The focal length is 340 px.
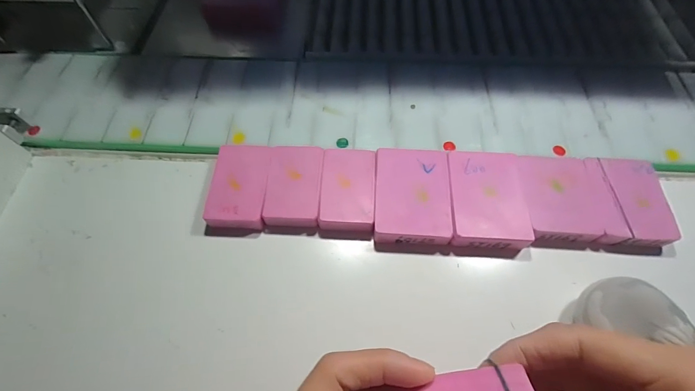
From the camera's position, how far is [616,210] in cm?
26.2

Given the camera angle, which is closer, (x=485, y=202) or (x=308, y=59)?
(x=485, y=202)

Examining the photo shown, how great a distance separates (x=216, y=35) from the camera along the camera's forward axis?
15.00 inches

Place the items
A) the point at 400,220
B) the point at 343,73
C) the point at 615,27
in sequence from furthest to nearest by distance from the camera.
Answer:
the point at 615,27 > the point at 343,73 > the point at 400,220

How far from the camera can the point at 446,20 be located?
401 mm

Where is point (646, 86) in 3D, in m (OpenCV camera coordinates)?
(0.299, -0.109, 0.341)

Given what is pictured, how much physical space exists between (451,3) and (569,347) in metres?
0.41

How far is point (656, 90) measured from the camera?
0.34 m

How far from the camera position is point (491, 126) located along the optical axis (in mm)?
314

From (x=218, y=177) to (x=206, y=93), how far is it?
10.9 cm

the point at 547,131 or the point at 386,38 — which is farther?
the point at 386,38

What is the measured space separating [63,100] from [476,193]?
1.287 feet

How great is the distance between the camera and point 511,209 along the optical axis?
261 mm

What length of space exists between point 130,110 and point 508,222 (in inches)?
13.73

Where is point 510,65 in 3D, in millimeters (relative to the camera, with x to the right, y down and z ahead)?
(171, -136, 357)

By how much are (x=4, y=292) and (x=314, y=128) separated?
10.46 inches

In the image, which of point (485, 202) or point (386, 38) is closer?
point (485, 202)

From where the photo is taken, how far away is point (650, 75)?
1.140 ft

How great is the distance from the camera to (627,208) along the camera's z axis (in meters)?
0.26

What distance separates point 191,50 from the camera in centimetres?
37.0

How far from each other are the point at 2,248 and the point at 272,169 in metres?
0.22

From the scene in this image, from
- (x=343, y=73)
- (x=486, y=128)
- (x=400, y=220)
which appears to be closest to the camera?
(x=400, y=220)

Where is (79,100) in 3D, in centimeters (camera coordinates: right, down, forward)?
(-26.0, -9.2, 33.0)
